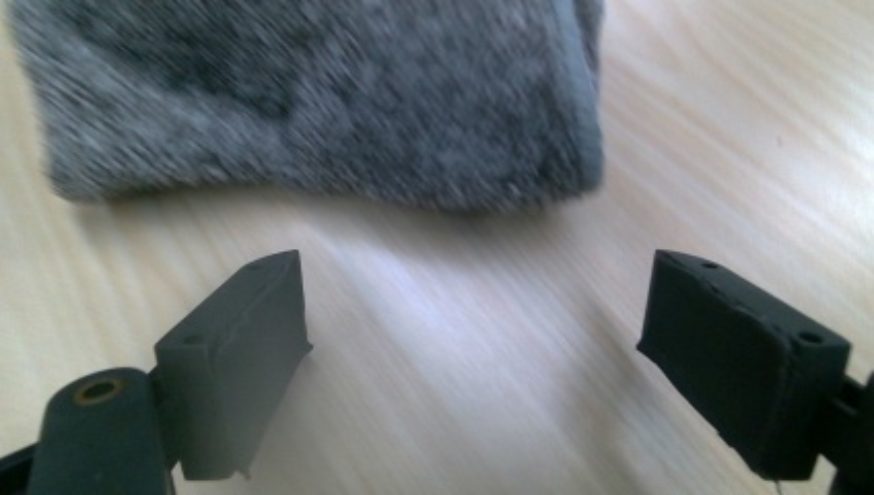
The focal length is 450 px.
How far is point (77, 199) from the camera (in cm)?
13.3
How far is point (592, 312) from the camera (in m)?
0.119
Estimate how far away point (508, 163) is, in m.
0.124
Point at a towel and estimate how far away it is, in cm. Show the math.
Position in the image: (310, 93)
Opposite edges: (40, 106), (594, 106)
Size in pixels = 594 - 40 = 554 px
Actual size ~ 16.5 cm
Distance = focal length * actual size / size in pixels = 450 * 16.5 / 554 = 13.4 cm
